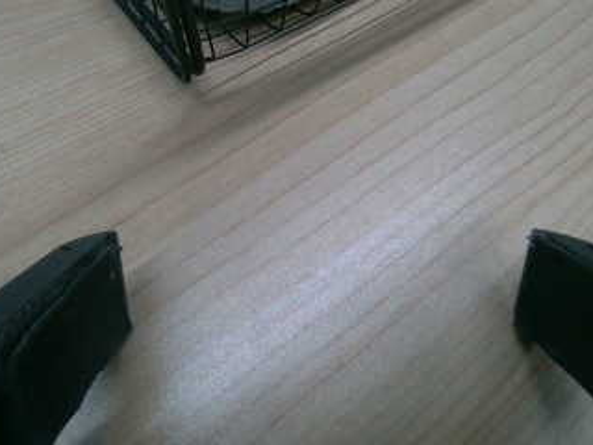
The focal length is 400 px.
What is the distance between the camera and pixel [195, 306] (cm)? Looks like 9.5 cm.
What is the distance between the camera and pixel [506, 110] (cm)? Looks like 12.6 cm.
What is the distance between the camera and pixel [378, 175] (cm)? Looks like 11.4 cm.
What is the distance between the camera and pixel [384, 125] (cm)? Looks like 12.2 cm.
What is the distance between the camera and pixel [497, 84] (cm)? Looks like 13.1 cm.
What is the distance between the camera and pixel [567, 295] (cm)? Looks like 7.6 cm.
